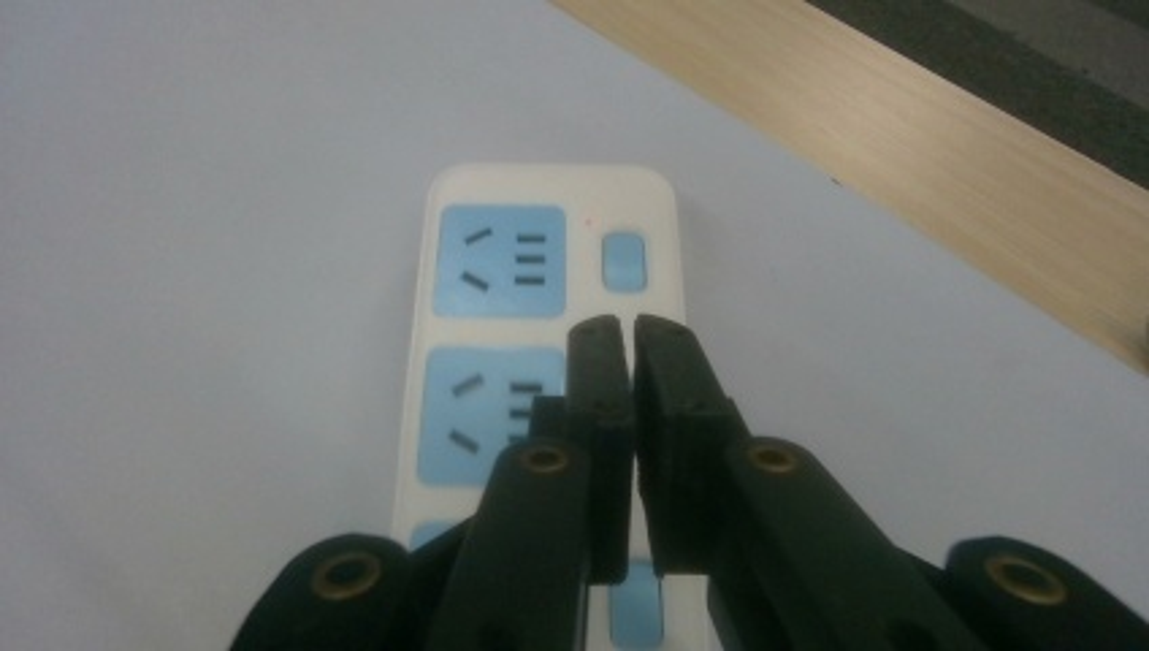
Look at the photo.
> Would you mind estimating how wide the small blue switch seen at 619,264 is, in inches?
0.5 inches
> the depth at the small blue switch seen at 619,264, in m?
0.160 meters
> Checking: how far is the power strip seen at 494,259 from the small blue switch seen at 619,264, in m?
0.034 meters
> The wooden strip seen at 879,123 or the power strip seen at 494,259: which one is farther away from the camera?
the wooden strip
